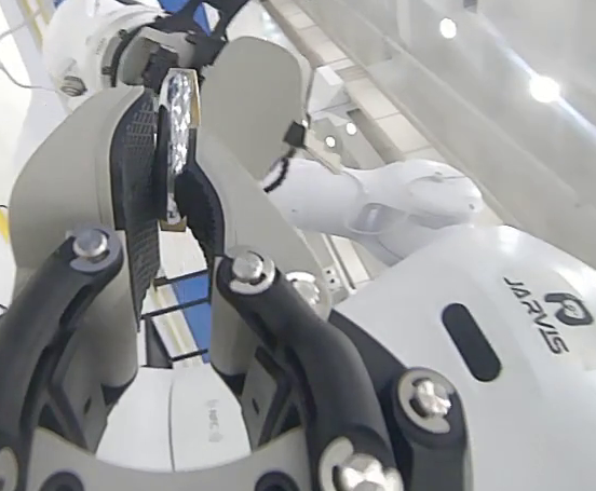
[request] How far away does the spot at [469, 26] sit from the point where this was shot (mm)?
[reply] 5451
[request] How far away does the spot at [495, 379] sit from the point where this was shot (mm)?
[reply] 456
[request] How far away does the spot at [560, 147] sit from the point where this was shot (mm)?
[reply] 5344
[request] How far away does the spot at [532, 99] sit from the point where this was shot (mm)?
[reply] 5287
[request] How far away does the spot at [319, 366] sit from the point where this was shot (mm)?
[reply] 80
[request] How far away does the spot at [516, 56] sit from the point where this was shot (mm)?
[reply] 5192
